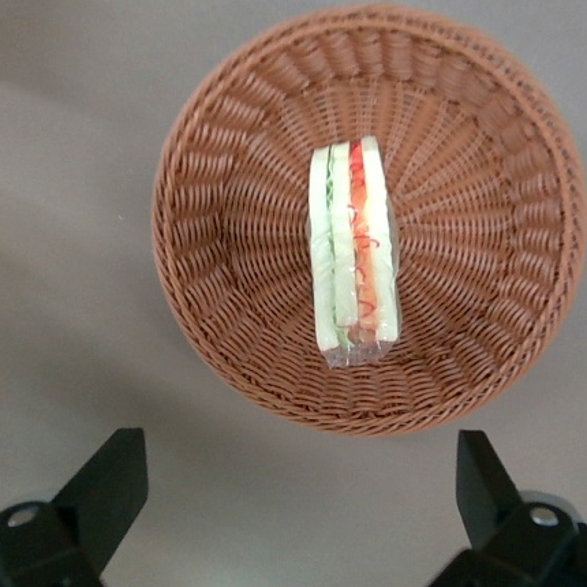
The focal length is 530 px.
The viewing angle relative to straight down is 18 deg.
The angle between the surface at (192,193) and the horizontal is 60 deg.
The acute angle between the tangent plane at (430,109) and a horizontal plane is 3 deg.
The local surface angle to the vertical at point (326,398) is 33 deg.
